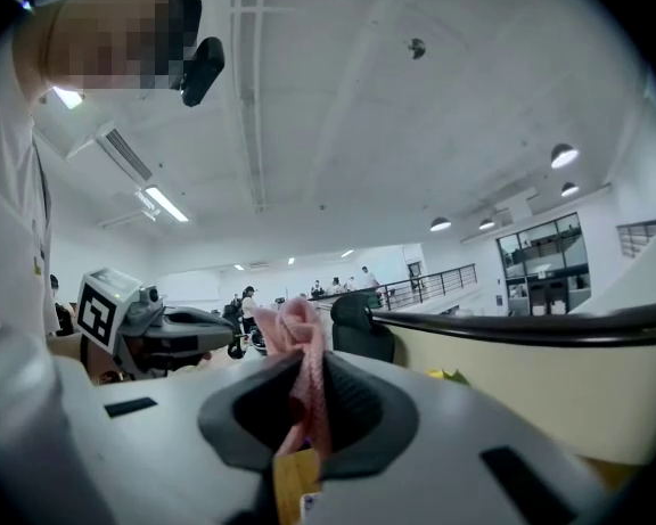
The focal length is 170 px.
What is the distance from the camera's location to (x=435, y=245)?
5221mm

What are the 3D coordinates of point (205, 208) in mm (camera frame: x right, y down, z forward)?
(-2795, -1248, 3318)

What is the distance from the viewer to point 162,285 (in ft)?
11.996

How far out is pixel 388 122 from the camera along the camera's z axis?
7.537 ft

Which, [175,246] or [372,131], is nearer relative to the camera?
[372,131]

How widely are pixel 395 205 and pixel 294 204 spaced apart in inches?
109.18

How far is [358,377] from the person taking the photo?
0.235ft

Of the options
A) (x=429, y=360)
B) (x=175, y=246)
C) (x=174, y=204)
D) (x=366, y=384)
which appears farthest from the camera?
(x=175, y=246)

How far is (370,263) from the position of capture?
526.0cm

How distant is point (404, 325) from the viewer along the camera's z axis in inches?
26.59

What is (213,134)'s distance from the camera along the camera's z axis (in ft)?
5.993

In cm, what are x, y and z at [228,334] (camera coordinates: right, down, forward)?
(-12.0, 8.8, 18.1)

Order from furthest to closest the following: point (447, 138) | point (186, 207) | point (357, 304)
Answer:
point (186, 207), point (447, 138), point (357, 304)

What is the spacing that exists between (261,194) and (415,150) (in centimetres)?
330.1

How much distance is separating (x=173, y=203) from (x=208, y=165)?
34.66 inches

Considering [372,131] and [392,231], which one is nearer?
[372,131]

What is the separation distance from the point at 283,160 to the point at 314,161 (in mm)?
602

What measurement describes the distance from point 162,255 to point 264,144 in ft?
13.053

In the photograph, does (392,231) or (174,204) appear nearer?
(174,204)

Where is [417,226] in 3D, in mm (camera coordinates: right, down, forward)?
(2596, -1053, 4680)

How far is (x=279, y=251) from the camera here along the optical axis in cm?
395.2

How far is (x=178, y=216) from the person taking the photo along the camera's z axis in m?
2.513

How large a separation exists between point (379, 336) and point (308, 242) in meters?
3.548
